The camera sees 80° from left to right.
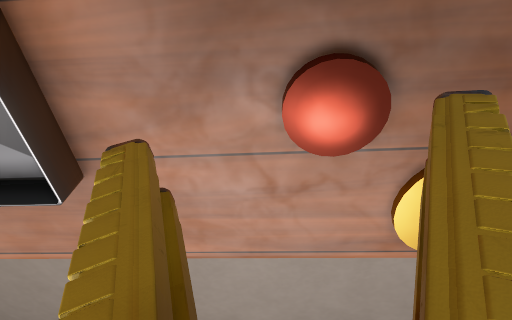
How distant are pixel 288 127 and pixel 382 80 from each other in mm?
66

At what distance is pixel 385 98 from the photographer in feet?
0.646

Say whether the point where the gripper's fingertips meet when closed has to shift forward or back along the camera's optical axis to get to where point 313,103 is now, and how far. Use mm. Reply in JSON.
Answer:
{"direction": "forward", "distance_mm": 50}

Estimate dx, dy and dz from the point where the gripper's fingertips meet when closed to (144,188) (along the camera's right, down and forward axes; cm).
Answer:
(-5.4, 1.2, -3.7)

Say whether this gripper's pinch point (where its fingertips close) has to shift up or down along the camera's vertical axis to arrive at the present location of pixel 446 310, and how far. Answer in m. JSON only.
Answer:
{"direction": "down", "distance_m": 0.030}

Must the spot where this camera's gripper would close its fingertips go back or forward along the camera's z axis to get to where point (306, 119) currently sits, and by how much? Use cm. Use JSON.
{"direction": "forward", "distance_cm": 5.7}

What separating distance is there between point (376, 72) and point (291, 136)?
2.68 inches

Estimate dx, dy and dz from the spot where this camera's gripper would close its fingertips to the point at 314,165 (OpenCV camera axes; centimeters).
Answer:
(3.3, 0.6, 10.1)

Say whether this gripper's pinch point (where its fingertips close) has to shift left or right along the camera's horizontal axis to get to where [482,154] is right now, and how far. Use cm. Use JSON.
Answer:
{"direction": "right", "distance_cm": 5.0}

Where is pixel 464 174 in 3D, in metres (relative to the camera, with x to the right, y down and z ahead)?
(0.056, 0.004, 0.083)

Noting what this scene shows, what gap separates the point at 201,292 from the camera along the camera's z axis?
6.134 feet

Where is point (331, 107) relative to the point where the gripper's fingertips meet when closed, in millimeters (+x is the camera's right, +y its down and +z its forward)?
(34, -32, 50)

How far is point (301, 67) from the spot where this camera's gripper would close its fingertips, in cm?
8.3

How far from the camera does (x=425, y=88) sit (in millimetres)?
206

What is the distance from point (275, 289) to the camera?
1.810 metres

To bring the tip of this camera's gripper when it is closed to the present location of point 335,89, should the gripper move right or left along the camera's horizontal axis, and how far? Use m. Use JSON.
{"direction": "right", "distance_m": 0.035}

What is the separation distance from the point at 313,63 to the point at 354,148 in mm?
68

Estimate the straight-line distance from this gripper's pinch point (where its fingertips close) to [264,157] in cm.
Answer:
9.9

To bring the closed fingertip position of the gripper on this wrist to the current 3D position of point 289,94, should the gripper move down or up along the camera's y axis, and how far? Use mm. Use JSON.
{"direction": "up", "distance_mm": 41}

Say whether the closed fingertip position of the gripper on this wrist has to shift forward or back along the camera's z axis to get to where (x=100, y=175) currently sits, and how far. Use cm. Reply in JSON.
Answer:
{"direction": "back", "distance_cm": 2.6}
